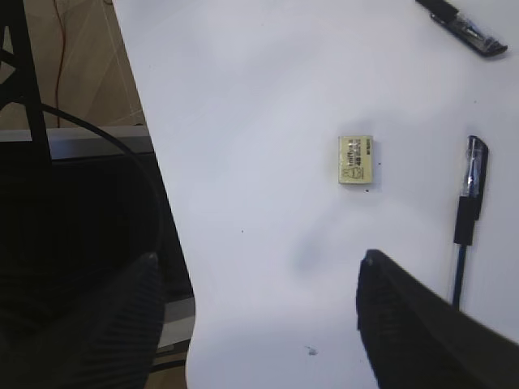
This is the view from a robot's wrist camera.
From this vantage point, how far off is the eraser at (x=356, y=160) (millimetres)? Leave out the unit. 262
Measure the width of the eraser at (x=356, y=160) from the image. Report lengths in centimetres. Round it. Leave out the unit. 2
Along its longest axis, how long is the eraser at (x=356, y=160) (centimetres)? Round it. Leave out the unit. 3
